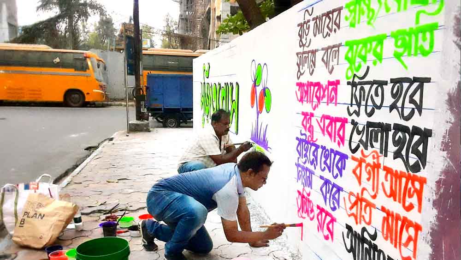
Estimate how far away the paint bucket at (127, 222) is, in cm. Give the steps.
Edge pixels: (118, 222), (135, 222)
Real size ≈ 16.7 cm
Size in the image = 135 - 118 = 17 px
Focal length ≈ 360 px
Depth = focal length × real size / size in the image = 360 × 16.7 / 17 = 353.6 cm
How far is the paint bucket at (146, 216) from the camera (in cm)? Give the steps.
Edge pixels: (138, 217), (152, 215)
Real size ≈ 14.8 cm
Size in the image = √((152 - 138)² + (217 - 215)²) = 14 px
Depth = focal length × real size / size in the image = 360 × 14.8 / 14 = 380.6 cm
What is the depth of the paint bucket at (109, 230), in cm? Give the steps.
Edge pixels: (101, 226), (117, 226)
Real size ≈ 14.9 cm
Size in the image = 117 - 101 = 16 px
Depth = focal length × real size / size in the image = 360 × 14.9 / 16 = 335.2 cm
